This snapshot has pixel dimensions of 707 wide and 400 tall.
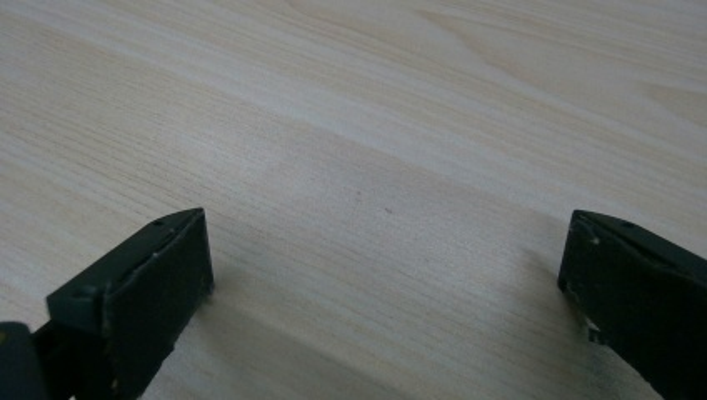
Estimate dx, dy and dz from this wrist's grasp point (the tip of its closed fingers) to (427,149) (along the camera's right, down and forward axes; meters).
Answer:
(0.015, -0.023, 0.005)

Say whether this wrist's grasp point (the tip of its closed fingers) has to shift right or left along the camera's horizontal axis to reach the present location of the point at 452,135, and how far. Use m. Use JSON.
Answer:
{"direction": "right", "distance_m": 0.024}

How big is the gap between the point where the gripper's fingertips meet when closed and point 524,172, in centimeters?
4.8

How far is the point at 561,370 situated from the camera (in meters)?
0.089

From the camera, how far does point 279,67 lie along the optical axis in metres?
0.134

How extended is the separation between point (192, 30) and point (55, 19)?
5.8cm

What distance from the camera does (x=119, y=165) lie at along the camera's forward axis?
0.115 metres

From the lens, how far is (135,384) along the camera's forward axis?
2.37 inches

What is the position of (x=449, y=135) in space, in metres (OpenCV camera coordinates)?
(0.032, -0.021, 0.120)

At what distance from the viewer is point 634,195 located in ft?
0.362

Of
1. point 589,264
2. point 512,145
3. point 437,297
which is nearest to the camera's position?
point 589,264

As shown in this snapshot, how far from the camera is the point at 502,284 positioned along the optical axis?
0.324ft

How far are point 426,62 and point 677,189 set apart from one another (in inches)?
3.57

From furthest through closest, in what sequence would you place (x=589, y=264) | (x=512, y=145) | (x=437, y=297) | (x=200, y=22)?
(x=200, y=22) > (x=512, y=145) > (x=437, y=297) > (x=589, y=264)

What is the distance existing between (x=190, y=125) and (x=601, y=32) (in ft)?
0.523

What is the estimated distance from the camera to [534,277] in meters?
0.100

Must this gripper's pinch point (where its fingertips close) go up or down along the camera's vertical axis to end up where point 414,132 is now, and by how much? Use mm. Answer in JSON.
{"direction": "up", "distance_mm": 29}

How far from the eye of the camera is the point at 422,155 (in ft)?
0.383

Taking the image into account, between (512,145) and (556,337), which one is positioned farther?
(512,145)

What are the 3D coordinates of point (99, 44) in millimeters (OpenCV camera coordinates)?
(-99, -61, 141)

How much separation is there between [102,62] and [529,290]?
0.546ft

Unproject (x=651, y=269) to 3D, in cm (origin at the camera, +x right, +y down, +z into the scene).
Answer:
(5.2, 1.2, 6.2)

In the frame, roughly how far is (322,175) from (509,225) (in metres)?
0.058

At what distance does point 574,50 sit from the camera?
0.452 feet

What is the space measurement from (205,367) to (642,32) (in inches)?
7.57

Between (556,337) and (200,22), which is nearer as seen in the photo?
(556,337)
